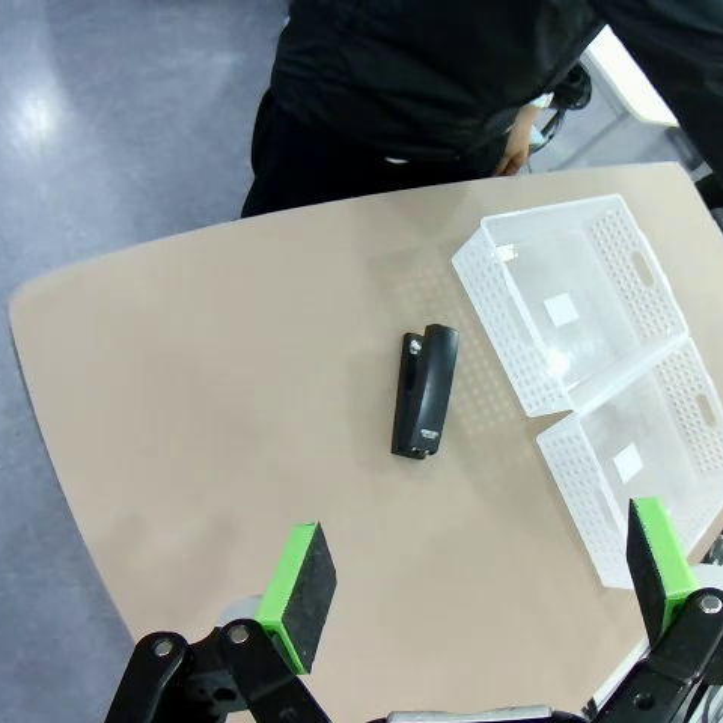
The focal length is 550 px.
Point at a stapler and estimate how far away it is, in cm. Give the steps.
Position in the image: (424, 389)
Edges: (416, 459), (432, 324)
Apparent size = sqrt((432 - 416)^2 + (459 - 324)^2) = 136 px
True size: about 11.8 cm
Distance from the camera = focal length * true size / apparent size = 550 * 11.8 / 136 = 47.7 cm
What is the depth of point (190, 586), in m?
0.354
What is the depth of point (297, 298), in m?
0.474
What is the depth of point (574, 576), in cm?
54.7
